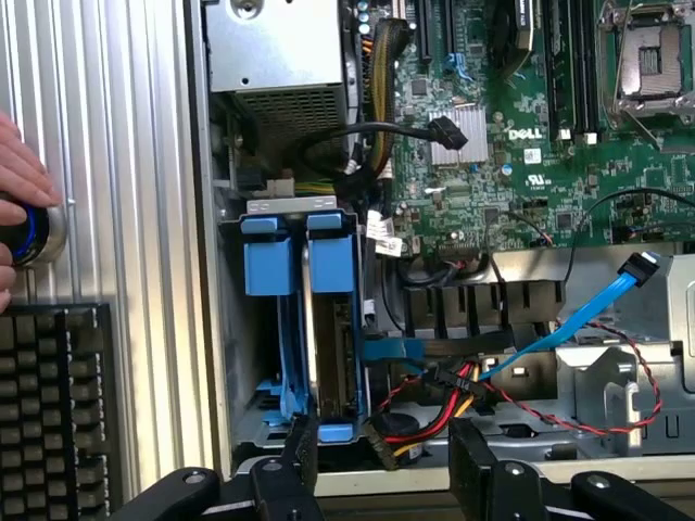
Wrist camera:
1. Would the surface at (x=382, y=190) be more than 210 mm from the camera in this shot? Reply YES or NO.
YES
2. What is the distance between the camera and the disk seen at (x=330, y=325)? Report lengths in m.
approx. 0.217 m
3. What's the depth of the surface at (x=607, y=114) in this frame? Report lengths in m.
approx. 0.339 m
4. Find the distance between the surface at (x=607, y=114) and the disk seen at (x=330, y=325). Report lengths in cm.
approx. 29.2 cm
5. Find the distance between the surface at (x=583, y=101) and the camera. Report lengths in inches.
approx. 13.0 in
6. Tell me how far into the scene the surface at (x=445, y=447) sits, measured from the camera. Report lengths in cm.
approx. 24.5 cm
